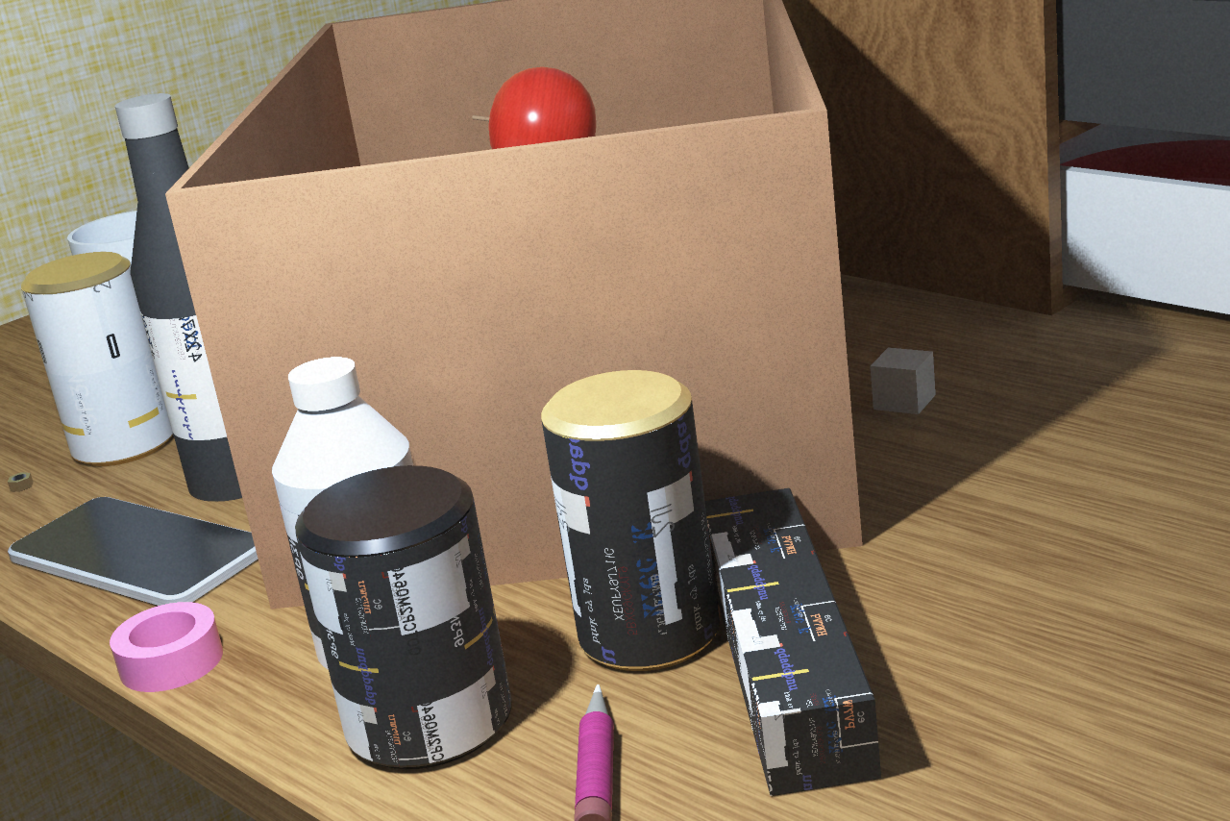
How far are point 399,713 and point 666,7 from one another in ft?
1.93

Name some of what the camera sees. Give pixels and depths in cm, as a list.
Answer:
- nut (20, 482): 100.3 cm
- phone (137, 551): 89.0 cm

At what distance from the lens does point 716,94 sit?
3.652ft

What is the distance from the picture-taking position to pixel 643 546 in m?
0.70

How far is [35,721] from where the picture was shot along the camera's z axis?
140.7cm

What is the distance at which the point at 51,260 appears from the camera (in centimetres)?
133.4

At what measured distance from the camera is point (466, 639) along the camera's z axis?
670mm

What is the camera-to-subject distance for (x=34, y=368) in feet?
3.96

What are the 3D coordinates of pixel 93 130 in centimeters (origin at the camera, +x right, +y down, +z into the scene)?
(-42.8, -23.0, 133.8)

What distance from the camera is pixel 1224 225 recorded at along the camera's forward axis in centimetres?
95.4

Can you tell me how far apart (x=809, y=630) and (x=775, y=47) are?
0.44 meters

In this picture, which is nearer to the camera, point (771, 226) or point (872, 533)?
point (771, 226)

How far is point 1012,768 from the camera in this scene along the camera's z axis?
63.4cm

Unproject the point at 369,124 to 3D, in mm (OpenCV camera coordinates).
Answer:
(-170, -198, 1127)

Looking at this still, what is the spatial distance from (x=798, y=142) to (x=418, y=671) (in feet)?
0.93

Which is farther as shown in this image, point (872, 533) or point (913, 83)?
point (913, 83)

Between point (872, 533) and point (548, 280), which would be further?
point (872, 533)

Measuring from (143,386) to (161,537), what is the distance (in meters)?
0.15
